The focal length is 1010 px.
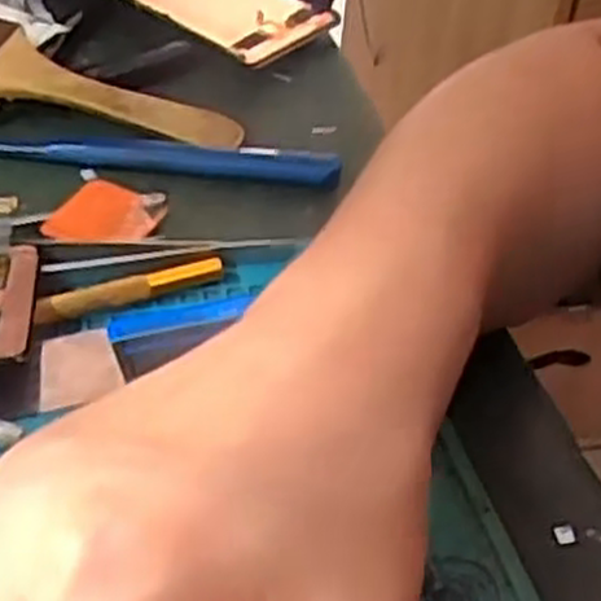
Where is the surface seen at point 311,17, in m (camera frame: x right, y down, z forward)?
(0.005, -0.136, 0.488)

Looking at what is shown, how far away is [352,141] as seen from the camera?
438 millimetres

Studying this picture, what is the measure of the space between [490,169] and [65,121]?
0.655ft

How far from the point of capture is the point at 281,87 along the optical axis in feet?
1.499

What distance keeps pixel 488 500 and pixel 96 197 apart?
0.184 m

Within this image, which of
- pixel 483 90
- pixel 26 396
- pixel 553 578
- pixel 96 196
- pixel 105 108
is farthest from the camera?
pixel 105 108

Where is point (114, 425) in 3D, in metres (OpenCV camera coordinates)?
(-0.034, 0.023, 0.183)

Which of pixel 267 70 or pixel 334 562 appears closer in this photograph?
pixel 334 562

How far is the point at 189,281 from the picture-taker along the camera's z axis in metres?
0.339

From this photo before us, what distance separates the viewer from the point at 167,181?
395 mm

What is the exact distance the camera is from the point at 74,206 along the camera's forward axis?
36.5cm

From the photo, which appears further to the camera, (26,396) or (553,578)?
(26,396)

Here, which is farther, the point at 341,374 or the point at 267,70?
the point at 267,70

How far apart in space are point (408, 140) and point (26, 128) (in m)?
0.175

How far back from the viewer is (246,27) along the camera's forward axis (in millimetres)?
472

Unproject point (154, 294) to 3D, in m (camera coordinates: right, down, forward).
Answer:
(-0.048, -0.002, 0.334)

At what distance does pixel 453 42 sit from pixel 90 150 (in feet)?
3.402

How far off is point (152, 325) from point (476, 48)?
3.745 feet

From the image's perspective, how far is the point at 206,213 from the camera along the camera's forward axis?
1.260 ft

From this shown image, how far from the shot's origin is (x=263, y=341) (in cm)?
20.4

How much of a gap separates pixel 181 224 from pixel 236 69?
0.108 m

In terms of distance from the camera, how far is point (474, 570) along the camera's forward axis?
26.4 cm

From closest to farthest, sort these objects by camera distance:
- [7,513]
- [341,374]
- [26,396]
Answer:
1. [7,513]
2. [341,374]
3. [26,396]
